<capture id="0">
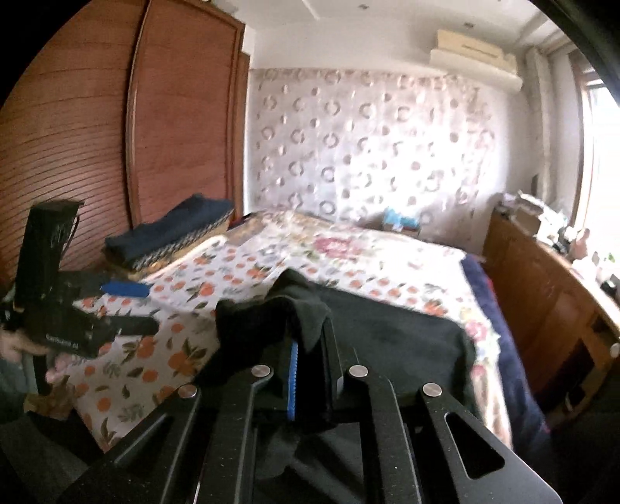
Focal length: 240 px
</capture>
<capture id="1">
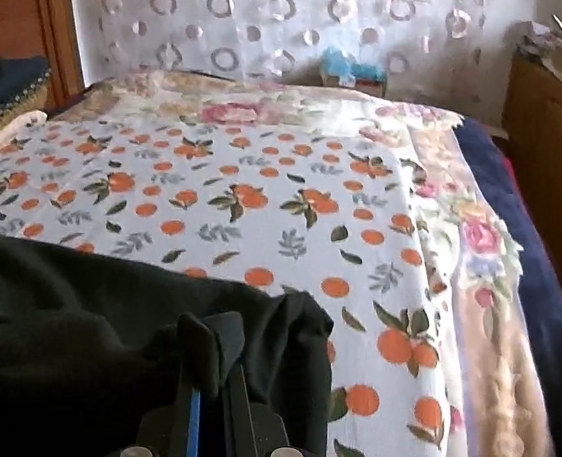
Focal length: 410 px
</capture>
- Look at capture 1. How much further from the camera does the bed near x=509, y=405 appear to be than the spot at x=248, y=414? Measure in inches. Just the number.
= 14.7
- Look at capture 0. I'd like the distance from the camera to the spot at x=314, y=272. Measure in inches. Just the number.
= 36.7
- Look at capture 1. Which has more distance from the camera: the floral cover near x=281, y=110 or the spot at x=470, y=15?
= spot at x=470, y=15
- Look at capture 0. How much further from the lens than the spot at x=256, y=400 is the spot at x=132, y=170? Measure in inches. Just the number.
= 23.5
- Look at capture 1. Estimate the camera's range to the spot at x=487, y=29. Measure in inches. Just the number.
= 64.9
